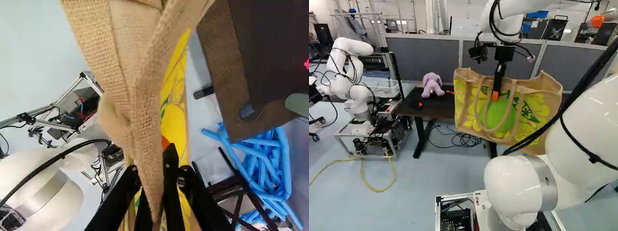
Q1. What distance is there between the tabletop at <205, 113> and the point at <193, 38>?
A1. It's about 26.9 inches.

Q2. Would you say the point at <57, 163> sits under 30 inches away from the camera?
A2. yes

Q3. Work out how far the point at <266, 199> is from the point at <85, 195>.
A3. The distance is about 87.0 inches.

Q4. Estimate the distance between the camera and the point at <266, 199>.
A4. Looks like 49.0 inches.

Q5. Estimate depth: the tabletop at <205, 113>.
A5. 46.8 inches, roughly.

Q6. Taking depth into account, what's the distance between the point at <57, 163> and the point at <249, 129>?
A6. 29.7 inches or so.

